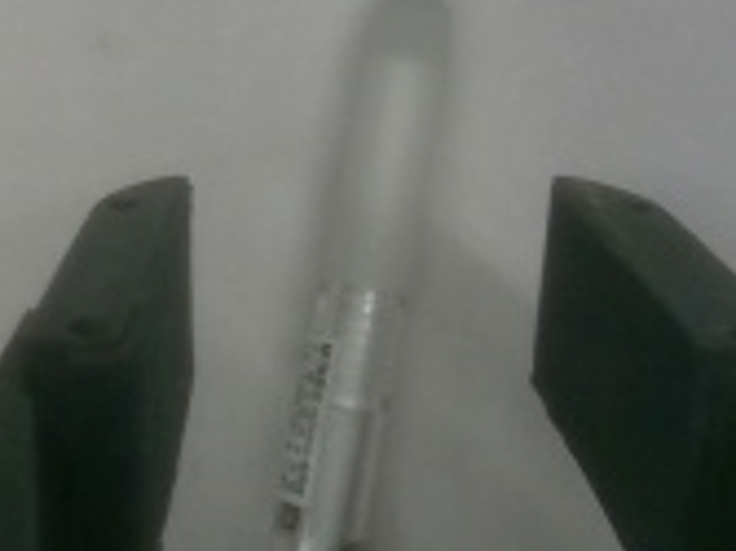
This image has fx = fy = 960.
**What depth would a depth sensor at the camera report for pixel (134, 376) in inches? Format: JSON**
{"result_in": 2.8}

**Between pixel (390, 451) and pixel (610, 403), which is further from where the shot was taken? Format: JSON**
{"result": "pixel (390, 451)"}

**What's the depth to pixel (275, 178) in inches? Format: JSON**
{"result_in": 5.3}

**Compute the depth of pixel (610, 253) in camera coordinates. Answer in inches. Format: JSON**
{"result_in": 3.4}

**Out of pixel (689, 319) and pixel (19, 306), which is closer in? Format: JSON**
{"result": "pixel (689, 319)"}

